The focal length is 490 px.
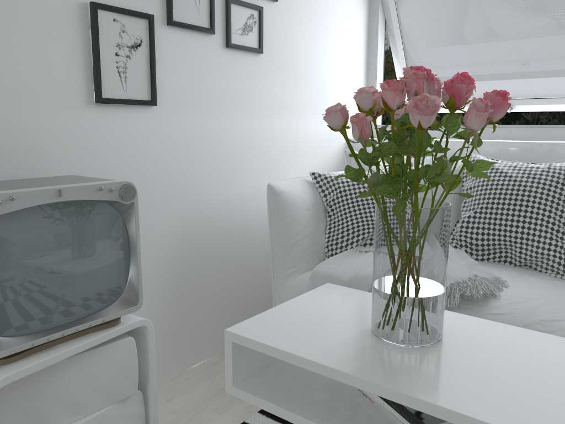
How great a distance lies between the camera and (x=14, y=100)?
4.50 ft

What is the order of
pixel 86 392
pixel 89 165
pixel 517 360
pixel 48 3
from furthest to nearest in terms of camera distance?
1. pixel 89 165
2. pixel 48 3
3. pixel 86 392
4. pixel 517 360

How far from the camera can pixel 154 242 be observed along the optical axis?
181cm

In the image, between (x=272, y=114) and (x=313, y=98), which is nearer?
(x=272, y=114)

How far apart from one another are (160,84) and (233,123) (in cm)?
40

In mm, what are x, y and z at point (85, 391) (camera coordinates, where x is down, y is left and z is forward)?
(446, 489, 1216)

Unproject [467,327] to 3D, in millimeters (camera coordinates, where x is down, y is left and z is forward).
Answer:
(276, -443, 1174)

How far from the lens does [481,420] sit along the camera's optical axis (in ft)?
2.63

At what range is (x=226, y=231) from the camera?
2.11 metres

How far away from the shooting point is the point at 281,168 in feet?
7.75

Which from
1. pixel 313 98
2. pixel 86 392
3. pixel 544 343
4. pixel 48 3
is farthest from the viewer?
pixel 313 98

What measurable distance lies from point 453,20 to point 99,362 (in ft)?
8.18

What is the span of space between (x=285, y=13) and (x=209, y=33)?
52cm

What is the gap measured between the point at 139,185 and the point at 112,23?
0.54 meters

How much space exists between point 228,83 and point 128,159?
58 centimetres

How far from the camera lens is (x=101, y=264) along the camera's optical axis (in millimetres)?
1215

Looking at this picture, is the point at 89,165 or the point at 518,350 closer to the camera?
the point at 518,350

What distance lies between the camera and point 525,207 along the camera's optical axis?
6.10 ft

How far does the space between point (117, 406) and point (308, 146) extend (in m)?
1.60

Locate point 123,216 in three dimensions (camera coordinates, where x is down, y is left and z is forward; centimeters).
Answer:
(1, 41, 126)

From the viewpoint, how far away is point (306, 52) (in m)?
2.42

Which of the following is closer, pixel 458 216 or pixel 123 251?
pixel 123 251

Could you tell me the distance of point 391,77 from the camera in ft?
23.9
